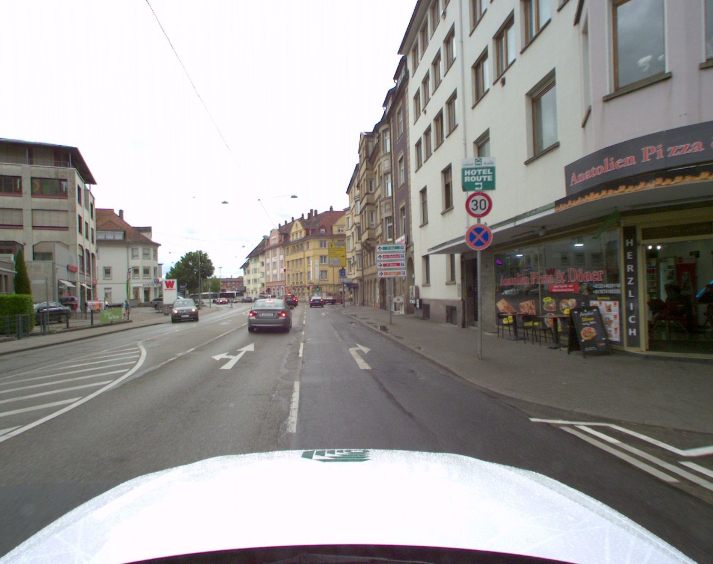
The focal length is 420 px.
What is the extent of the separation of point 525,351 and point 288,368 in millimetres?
5522

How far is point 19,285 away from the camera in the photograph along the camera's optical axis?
2532 cm

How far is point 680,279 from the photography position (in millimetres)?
12215

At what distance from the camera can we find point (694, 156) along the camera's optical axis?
6.70 metres

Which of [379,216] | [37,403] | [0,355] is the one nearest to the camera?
[37,403]

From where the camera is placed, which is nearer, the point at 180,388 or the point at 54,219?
the point at 180,388

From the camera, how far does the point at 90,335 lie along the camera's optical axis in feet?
59.9

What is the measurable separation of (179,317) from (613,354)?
25.5 meters

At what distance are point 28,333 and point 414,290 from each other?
19694 mm

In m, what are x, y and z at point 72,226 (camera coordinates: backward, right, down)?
(-38.72, -27.72, -5.25)

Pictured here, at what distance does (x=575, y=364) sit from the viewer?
8274 mm

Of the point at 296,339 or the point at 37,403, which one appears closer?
the point at 37,403

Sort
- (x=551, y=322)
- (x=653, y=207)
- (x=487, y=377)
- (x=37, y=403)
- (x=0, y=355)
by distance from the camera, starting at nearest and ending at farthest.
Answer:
(x=37, y=403), (x=487, y=377), (x=653, y=207), (x=551, y=322), (x=0, y=355)

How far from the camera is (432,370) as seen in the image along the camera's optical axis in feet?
29.8

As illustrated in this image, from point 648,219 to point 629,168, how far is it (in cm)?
180

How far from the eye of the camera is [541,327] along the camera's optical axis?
1094cm

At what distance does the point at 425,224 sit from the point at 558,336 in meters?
13.3

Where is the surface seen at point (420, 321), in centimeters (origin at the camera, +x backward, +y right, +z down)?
(-2054, 307, 195)

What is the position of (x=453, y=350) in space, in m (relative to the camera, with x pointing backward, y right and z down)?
(-11.07, 2.50, 1.78)

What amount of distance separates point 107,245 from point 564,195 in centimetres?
7565

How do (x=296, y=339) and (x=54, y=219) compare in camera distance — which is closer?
(x=296, y=339)

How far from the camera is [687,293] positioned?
10.7 meters

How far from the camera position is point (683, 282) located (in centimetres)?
1062
